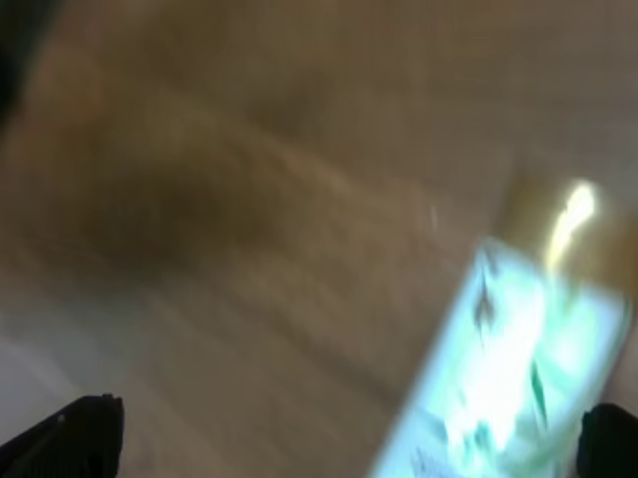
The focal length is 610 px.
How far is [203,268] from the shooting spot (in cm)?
29.6

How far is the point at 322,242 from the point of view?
0.26 m

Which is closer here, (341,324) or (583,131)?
(583,131)

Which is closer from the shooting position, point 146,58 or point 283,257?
point 283,257

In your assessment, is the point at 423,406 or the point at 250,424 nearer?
the point at 423,406

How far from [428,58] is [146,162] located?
0.16 metres

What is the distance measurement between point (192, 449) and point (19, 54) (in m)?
0.27

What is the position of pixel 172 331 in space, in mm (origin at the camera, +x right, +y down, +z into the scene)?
(-71, 45, 300)

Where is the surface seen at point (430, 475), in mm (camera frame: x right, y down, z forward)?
(35, 74, 190)

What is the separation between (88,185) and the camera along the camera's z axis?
1.144ft

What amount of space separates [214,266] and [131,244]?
59 millimetres

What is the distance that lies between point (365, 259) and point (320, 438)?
7.5 centimetres

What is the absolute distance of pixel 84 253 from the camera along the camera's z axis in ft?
1.12

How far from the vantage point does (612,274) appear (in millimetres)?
202

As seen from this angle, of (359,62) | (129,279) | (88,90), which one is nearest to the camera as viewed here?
(359,62)

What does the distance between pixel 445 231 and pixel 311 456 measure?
0.11 metres

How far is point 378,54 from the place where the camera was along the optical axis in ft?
0.86

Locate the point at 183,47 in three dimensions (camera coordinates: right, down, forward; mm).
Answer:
(-73, -104, 326)

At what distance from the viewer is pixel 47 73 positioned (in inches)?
15.17

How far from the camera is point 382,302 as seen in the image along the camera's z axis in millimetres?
245

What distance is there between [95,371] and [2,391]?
0.259ft

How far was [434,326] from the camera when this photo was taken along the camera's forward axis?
23.2 cm

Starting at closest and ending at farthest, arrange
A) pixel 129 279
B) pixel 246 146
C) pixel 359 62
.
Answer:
pixel 359 62 → pixel 246 146 → pixel 129 279
